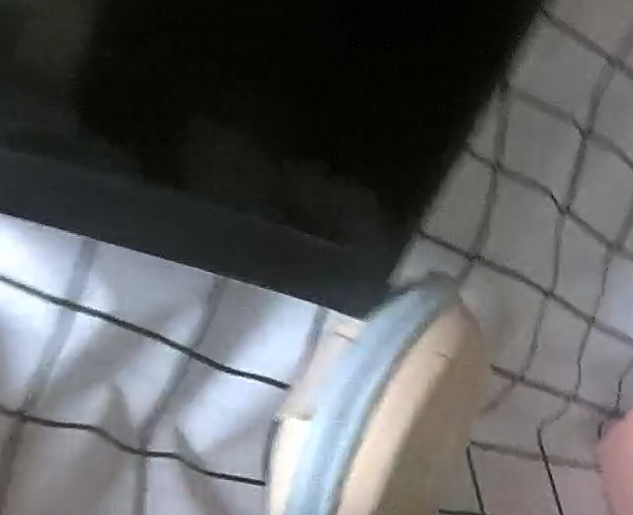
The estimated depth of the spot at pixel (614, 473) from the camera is 12.7 in.
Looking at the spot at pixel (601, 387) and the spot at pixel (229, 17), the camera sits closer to the spot at pixel (229, 17).
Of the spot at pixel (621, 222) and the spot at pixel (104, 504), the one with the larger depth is the spot at pixel (621, 222).
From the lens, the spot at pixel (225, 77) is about 6.0 in away.
